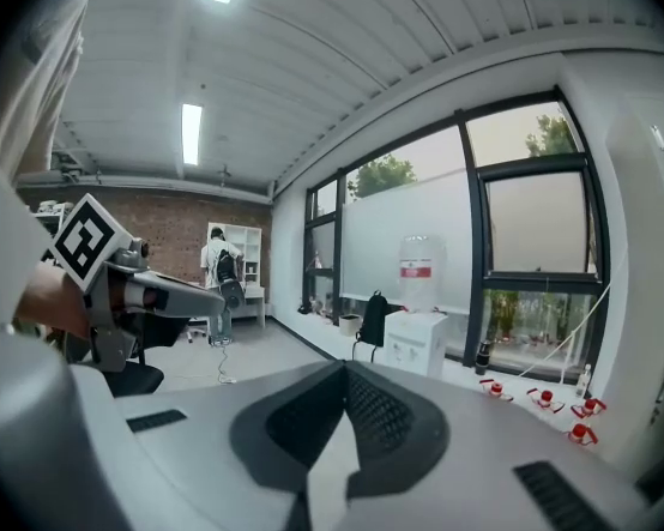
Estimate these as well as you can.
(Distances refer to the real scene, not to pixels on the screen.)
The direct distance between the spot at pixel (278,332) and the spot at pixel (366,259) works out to two hundred six centimetres.
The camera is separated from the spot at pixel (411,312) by ninety-six centimetres.
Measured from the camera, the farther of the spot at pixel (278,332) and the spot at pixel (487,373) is the spot at pixel (278,332).
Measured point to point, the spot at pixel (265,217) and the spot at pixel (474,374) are four hundred twenty-four centimetres apart.
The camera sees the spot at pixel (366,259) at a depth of two hundred thirteen centimetres.
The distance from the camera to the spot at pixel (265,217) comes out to three hundred eighty-five centimetres.
